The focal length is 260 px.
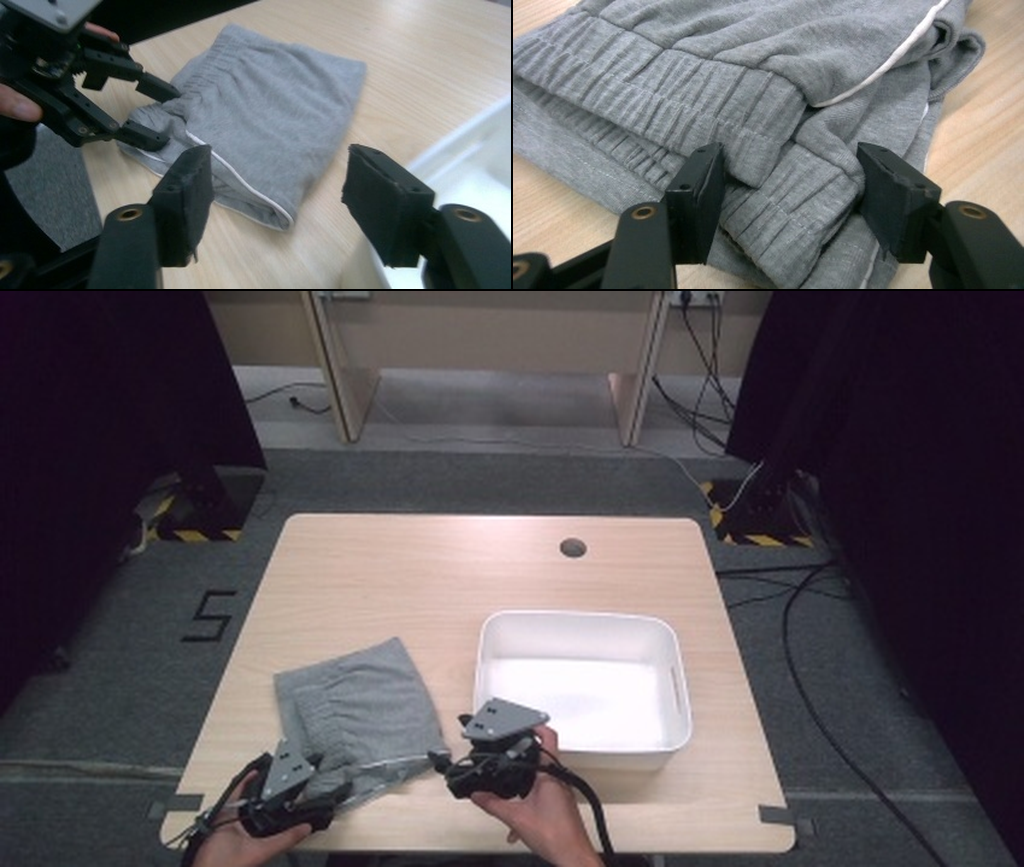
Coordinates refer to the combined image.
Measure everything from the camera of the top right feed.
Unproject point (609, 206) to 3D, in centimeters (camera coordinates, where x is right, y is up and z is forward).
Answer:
(-5.9, -2.3, 9.7)

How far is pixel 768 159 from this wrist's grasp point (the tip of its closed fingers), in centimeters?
2.9

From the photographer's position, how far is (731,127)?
91mm

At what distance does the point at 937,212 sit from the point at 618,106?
11.1 cm

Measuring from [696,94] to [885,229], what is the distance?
77 mm

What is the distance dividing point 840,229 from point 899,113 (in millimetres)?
51

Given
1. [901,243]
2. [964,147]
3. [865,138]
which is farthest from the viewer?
[964,147]

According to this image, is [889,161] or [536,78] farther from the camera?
[536,78]

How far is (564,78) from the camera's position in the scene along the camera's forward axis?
10.8cm

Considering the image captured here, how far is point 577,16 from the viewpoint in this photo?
12.3 centimetres

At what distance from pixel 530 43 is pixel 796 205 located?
13.5 cm

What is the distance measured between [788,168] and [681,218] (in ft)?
0.120

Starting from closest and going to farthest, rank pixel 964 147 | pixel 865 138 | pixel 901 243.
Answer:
1. pixel 901 243
2. pixel 865 138
3. pixel 964 147

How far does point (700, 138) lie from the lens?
0.306 ft

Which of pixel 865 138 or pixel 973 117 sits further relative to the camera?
pixel 973 117

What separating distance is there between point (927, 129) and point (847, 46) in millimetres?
48

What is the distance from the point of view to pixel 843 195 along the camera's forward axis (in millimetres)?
79

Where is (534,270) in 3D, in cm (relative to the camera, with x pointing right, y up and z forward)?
(-4.6, -2.4, 5.1)

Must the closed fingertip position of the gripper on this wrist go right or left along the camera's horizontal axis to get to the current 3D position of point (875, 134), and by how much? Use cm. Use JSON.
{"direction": "right", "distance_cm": 3.0}

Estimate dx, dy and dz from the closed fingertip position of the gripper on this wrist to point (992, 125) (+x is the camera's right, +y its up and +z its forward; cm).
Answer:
(9.5, 1.6, 0.8)

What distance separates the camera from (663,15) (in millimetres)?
121

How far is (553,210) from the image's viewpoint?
0.122 metres

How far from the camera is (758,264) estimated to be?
7.7 cm

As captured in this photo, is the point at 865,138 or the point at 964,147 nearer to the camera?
the point at 865,138

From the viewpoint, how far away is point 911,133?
0.324ft

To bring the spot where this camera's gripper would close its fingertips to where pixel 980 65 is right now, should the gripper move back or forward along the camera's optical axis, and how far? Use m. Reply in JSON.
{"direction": "forward", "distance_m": 0.023}

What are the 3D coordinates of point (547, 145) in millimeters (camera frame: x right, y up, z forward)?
(-93, 0, 108)
